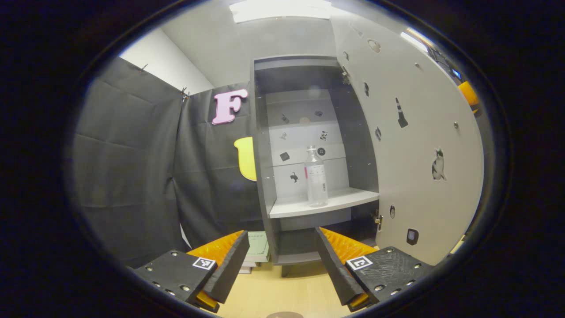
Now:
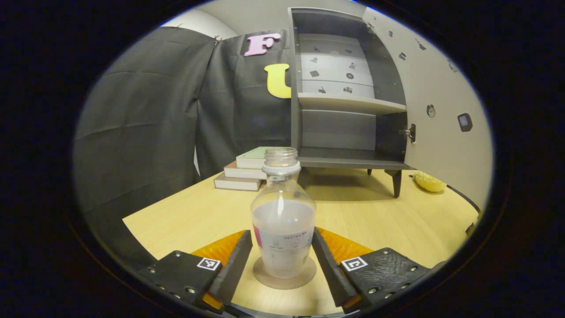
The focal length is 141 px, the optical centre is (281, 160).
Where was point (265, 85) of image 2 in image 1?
[237, 166]
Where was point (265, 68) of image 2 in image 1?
[235, 143]
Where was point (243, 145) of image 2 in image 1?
[226, 226]
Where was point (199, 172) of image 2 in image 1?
[189, 248]
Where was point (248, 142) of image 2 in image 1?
[230, 224]
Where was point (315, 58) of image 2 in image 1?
[284, 134]
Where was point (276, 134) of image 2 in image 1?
[254, 215]
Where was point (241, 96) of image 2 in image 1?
[215, 178]
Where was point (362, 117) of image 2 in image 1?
hidden
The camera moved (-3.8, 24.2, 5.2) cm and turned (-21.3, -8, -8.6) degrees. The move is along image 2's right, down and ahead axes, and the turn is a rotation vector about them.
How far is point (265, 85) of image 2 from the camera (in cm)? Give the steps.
In image 1: (237, 166)
Lens distortion: too large to triangulate
Depth ≈ 81.1 cm
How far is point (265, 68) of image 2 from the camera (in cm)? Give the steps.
In image 1: (235, 143)
Lens distortion: too large to triangulate
Depth ≈ 78.4 cm
